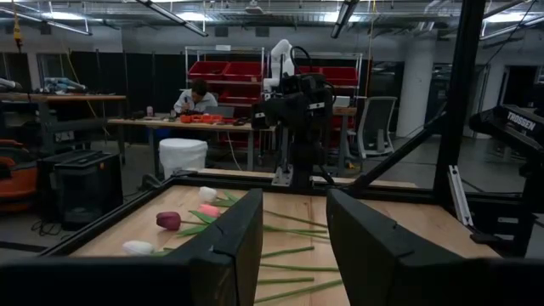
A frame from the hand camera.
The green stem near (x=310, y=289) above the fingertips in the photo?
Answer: no
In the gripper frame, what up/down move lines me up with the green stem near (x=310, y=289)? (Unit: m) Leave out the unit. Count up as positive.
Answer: -0.26
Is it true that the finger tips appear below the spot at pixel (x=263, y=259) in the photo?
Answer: no
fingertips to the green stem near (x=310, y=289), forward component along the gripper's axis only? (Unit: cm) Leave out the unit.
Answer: 21
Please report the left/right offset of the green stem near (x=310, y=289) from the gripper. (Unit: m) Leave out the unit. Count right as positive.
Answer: 0.04
